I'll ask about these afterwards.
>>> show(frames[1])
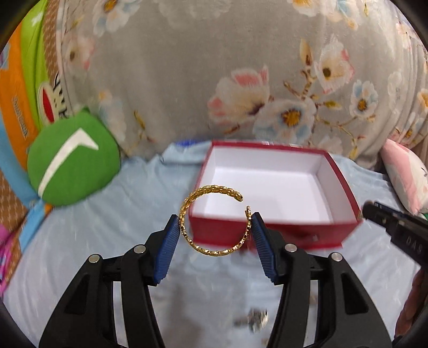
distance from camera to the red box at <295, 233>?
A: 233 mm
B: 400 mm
A: 233 mm
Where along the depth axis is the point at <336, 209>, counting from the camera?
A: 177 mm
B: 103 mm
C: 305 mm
C: 305 mm
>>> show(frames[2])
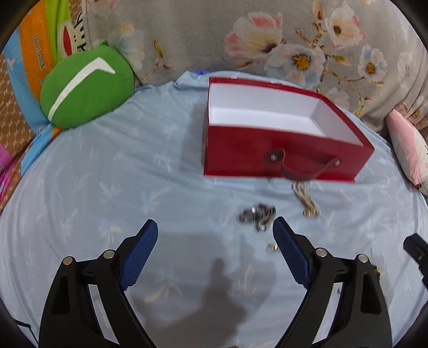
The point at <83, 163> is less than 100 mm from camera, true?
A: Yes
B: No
B: No
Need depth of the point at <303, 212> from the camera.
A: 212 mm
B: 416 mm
A: 212 mm
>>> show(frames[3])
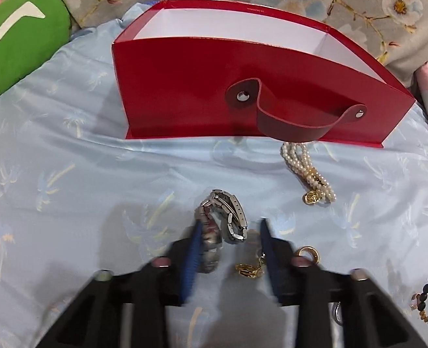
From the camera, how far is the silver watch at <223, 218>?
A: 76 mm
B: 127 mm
B: 127 mm
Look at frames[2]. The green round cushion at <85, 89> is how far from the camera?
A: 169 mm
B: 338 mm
B: 338 mm
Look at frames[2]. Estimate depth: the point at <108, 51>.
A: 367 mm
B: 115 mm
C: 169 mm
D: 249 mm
A: 367 mm
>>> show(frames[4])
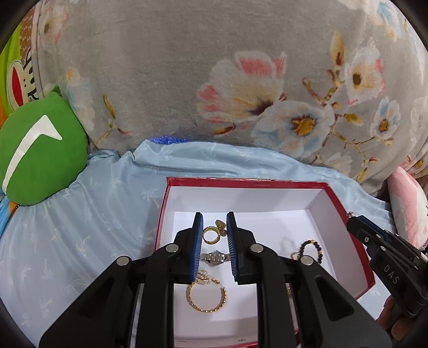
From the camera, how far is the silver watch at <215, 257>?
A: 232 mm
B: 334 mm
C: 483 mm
A: 232 mm
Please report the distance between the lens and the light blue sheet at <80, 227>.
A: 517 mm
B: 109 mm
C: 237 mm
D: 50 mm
C: 237 mm
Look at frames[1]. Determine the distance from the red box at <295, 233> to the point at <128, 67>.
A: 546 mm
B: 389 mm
A: 546 mm
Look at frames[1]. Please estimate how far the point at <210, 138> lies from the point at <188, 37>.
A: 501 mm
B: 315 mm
B: 315 mm
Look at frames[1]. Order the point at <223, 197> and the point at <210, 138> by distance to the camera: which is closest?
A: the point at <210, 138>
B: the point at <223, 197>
B: the point at <223, 197>
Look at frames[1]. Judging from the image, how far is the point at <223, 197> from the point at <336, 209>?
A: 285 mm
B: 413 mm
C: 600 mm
A: 285 mm
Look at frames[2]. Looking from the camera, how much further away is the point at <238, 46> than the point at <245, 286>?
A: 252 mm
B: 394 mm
A: 252 mm
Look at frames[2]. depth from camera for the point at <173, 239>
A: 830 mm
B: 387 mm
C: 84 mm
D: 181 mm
D: 181 mm
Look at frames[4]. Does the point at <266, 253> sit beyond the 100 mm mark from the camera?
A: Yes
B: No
B: No
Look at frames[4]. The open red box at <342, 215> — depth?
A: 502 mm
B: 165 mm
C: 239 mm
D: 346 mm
C: 239 mm
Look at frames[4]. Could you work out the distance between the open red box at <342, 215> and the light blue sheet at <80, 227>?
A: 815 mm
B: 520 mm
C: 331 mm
B: 520 mm
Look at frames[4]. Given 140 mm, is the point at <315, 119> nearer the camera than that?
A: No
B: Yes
A: No
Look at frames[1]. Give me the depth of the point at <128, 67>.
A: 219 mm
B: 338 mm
B: 338 mm
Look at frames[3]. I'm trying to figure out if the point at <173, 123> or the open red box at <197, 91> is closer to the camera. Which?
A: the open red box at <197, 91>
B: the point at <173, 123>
A: the open red box at <197, 91>
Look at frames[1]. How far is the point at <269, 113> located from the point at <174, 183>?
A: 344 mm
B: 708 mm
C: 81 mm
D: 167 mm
A: 344 mm
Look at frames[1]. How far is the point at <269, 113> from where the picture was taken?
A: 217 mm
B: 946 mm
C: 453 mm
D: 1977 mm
C: 453 mm
